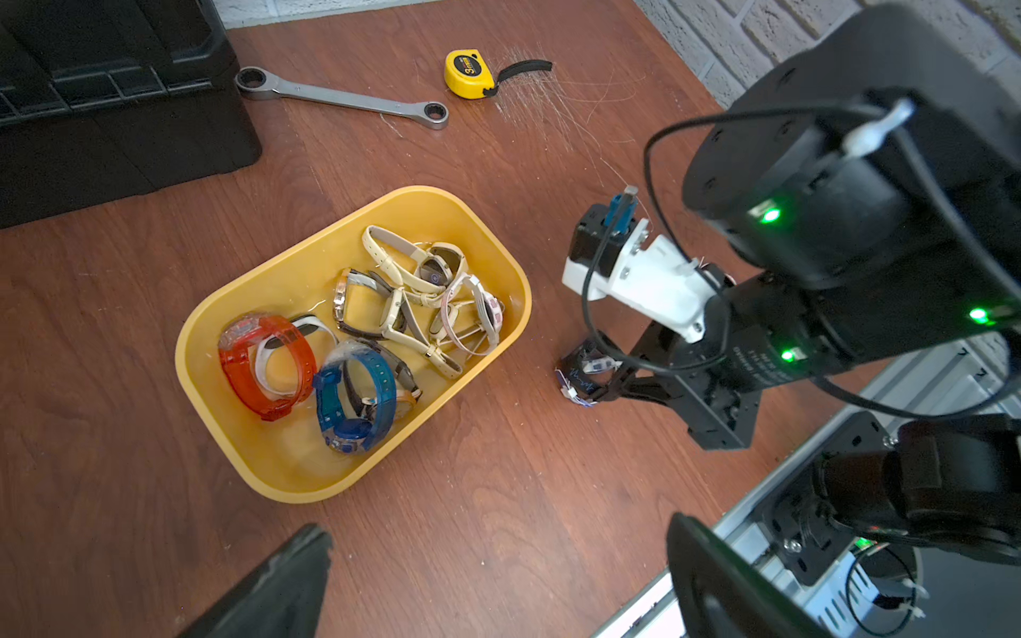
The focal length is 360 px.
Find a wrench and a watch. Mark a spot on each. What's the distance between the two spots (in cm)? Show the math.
Wrench: at (260, 85), depth ≈ 39.9 cm
Watch: at (257, 326), depth ≈ 26.6 cm
Offset in the image plane ≈ 26.8 cm
Depth offset = 39.9 - 26.6 = 13.3 cm
Total distance = √(offset in the image plane² + depth offset²) = √(26.8² + 13.3²) = 29.9 cm
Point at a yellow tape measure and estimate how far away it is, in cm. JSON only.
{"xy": [466, 74], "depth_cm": 44.0}
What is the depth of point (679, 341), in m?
0.211
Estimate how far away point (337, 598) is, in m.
0.263
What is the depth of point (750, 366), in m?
0.197
